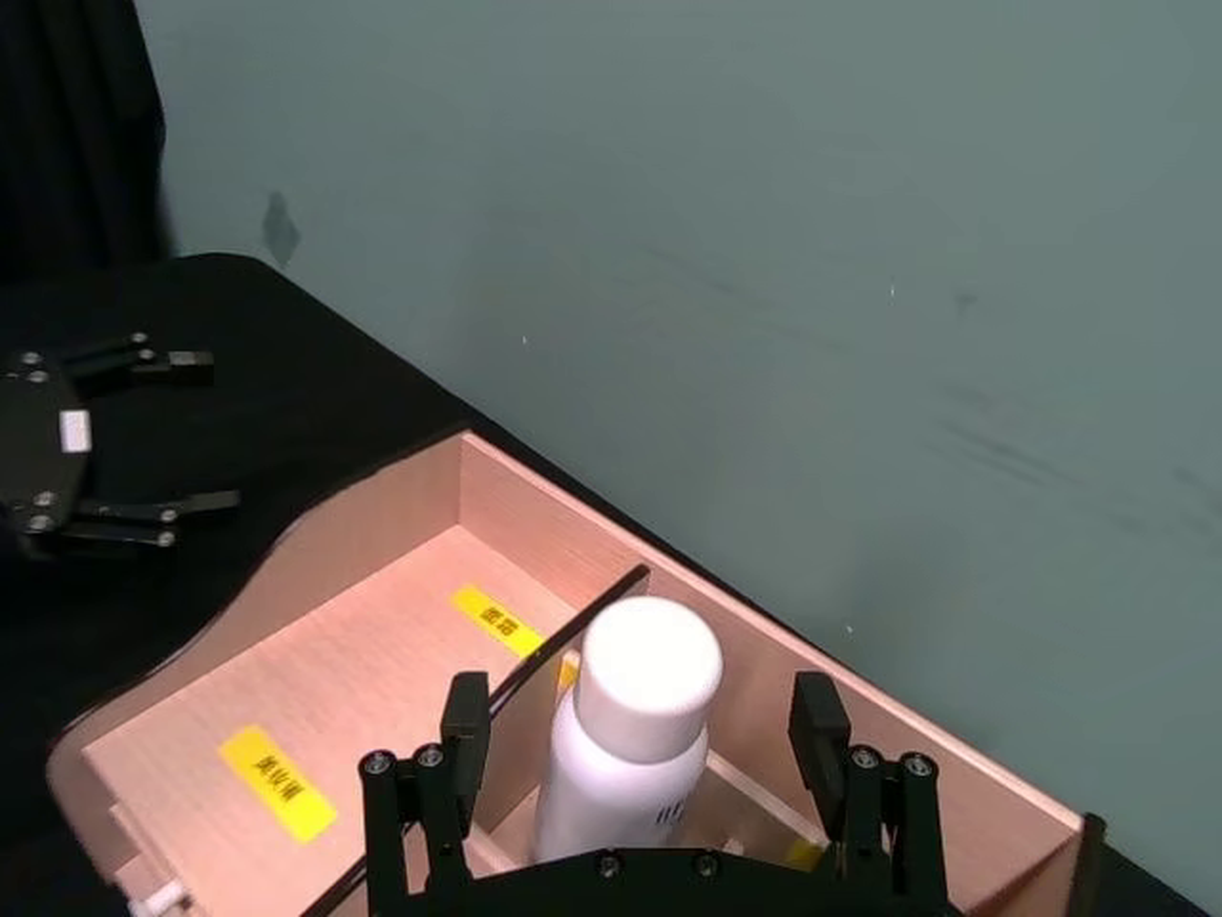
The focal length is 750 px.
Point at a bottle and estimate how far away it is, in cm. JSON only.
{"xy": [631, 734], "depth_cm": 18.1}
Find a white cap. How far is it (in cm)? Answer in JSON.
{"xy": [652, 658], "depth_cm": 18.4}
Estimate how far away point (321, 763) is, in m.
0.261
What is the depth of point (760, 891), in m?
0.103
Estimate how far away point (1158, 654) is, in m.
0.338
